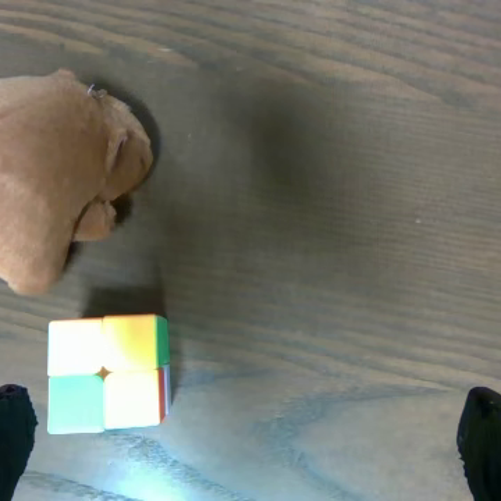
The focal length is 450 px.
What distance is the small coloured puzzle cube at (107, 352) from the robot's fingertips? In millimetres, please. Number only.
123
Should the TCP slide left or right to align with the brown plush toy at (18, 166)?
left
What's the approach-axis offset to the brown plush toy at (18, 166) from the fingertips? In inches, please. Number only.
4.4
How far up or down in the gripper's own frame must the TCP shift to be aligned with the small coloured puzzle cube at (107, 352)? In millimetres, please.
down by 58
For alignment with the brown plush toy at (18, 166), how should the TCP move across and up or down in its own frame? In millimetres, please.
left by 91 / up by 22
